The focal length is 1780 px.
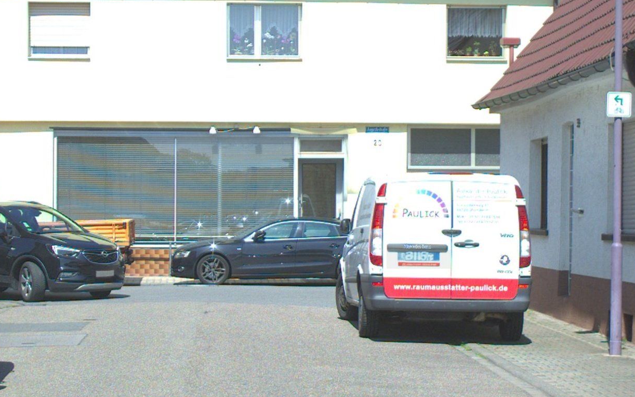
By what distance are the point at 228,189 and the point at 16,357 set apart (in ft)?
68.3

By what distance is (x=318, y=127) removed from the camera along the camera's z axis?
38.4 meters

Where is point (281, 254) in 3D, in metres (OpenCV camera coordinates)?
(-0.70, 1.11, 35.42)

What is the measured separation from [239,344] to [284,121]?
19584mm

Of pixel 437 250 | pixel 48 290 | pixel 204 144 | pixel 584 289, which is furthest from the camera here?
pixel 204 144

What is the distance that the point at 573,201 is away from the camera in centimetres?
2412

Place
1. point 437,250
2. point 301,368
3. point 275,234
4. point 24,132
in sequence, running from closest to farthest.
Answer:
1. point 301,368
2. point 437,250
3. point 275,234
4. point 24,132

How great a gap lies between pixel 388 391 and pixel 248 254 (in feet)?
68.2

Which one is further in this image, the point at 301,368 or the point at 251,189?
the point at 251,189

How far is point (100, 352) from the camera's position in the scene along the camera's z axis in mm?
18393

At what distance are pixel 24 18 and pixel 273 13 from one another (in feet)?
17.6

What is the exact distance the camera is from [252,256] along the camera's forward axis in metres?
35.4

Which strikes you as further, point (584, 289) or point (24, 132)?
point (24, 132)

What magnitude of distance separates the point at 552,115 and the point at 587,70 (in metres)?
4.24

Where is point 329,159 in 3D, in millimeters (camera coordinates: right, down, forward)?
(262, -848, 39021)

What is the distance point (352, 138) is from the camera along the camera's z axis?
3858cm

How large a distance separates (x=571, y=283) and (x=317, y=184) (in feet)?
50.3

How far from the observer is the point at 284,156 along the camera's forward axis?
42.4 metres

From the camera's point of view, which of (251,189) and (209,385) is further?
(251,189)

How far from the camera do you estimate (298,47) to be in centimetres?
4248

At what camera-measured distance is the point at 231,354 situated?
58.8ft

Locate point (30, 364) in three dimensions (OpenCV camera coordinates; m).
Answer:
(-2.78, 1.60, 17.14)

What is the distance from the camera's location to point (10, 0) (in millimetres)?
37968
